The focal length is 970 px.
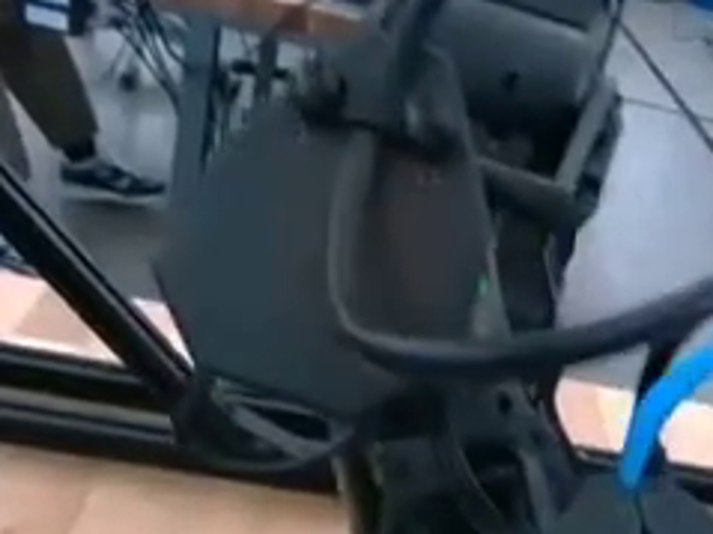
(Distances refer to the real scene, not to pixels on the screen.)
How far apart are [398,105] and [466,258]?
3.3cm

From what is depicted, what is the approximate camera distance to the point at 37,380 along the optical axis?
2.076 feet

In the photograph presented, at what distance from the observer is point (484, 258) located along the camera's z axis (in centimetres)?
19.7

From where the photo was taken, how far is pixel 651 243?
3288 millimetres

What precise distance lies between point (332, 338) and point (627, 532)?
0.387 feet

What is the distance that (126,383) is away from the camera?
0.628 metres

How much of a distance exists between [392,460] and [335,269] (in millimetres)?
69

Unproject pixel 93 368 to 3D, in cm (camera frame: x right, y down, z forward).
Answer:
(-15.8, 6.4, 63.9)

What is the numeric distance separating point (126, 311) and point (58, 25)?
1.423 metres

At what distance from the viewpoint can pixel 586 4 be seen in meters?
0.285

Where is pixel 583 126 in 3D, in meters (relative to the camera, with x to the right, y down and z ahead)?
(0.062, -0.039, 0.265)

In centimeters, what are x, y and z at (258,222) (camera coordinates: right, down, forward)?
(-1.9, -0.9, 20.4)

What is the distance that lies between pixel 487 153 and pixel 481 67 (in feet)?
0.087

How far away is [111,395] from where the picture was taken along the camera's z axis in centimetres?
62.8

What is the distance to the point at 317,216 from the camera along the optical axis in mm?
202

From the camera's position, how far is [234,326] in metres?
0.203

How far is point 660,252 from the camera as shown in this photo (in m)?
3.250
